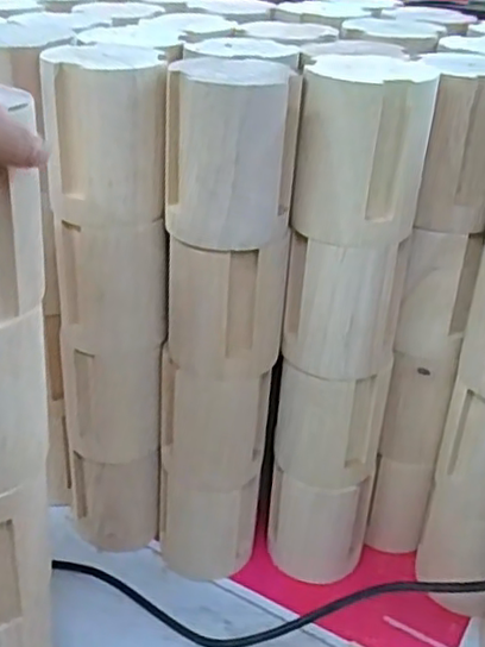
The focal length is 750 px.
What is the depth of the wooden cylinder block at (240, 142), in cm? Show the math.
Edges: (232, 59), (232, 250)
Physical size ~ 11.8 cm
Size in pixels = 250 - 59 = 191 px
Distance = focal length * physical size / size in pixels = 750 * 11.8 / 191 = 46.3 cm
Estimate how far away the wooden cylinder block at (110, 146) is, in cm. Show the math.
Edges: (102, 45), (102, 225)
Physical size ~ 11.7 cm
Size in pixels = 225 - 45 = 180 px
Distance = focal length * physical size / size in pixels = 750 * 11.7 / 180 = 48.8 cm
